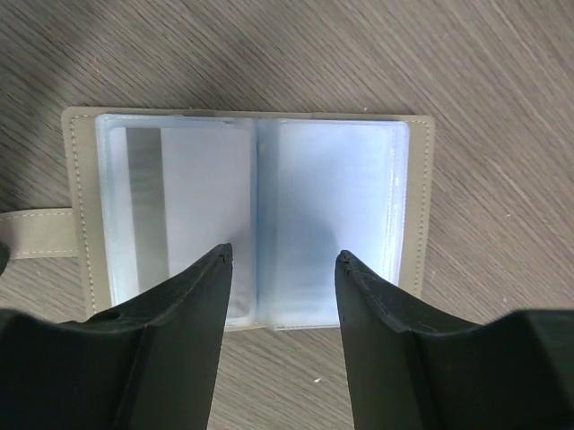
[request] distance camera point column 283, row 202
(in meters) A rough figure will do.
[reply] Approximately 0.15m.
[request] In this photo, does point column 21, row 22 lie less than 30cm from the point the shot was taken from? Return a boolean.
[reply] True
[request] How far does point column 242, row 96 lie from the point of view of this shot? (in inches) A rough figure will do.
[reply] Approximately 6in.
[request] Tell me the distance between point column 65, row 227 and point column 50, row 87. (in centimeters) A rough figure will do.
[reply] Approximately 6cm.
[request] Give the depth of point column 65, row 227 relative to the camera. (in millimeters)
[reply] Approximately 148mm.
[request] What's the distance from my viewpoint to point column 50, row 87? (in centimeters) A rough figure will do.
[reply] Approximately 14cm.
